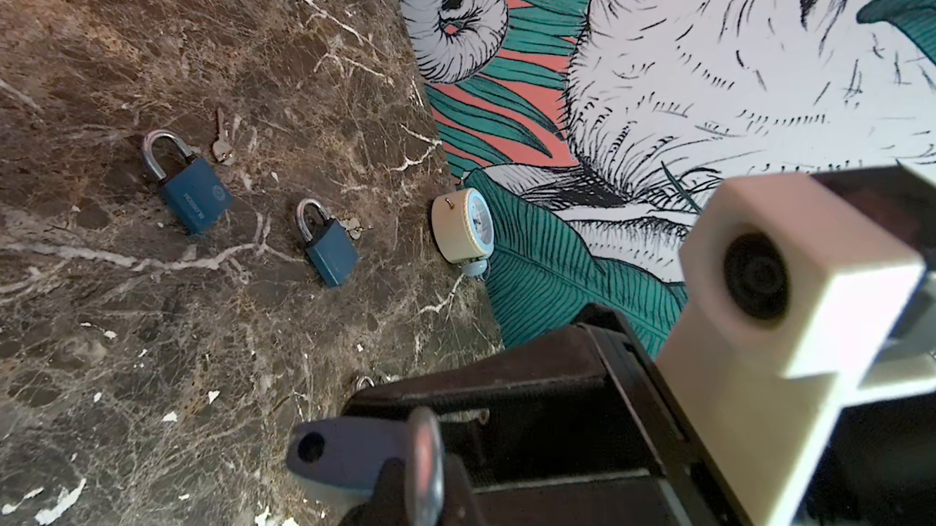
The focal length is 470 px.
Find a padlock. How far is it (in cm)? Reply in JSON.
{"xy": [195, 195], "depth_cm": 30.1}
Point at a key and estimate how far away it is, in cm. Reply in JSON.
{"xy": [224, 151], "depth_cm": 34.6}
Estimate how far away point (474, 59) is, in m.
0.752
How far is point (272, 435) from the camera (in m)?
0.318
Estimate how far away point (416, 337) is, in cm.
50.2
